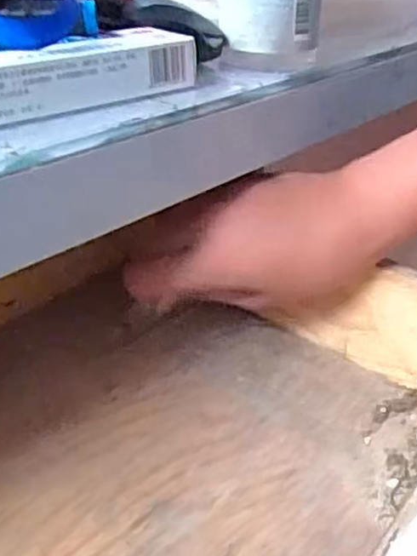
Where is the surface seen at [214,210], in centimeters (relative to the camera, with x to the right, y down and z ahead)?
(0.4, -3.5, 36.0)

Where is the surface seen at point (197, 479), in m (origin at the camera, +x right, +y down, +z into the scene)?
(-0.005, 0.101, 0.334)

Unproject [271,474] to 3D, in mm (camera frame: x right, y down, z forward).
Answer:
(33, 101, 339)

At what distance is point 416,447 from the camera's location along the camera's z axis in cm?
34.3

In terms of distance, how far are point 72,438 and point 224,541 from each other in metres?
0.10

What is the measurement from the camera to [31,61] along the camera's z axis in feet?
0.89

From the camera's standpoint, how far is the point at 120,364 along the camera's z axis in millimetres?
398

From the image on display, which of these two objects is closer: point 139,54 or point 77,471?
point 139,54

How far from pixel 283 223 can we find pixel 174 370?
11.1 cm

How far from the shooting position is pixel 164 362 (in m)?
0.40

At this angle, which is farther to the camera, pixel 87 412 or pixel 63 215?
pixel 87 412

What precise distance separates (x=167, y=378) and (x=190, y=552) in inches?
4.49

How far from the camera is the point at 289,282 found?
0.36 m

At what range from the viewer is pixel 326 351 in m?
0.43

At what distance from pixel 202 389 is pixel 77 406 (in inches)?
2.75

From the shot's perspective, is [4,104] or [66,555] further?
[66,555]

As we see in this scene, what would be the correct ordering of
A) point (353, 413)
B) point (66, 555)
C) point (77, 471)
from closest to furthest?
point (66, 555)
point (77, 471)
point (353, 413)

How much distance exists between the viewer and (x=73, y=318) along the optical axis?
423 millimetres

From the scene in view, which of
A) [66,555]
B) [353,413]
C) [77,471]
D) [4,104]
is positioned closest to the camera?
[4,104]

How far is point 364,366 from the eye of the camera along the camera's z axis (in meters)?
0.41

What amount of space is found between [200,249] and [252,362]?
0.09m

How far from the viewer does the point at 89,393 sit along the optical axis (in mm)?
378

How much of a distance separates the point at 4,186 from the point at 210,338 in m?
0.21
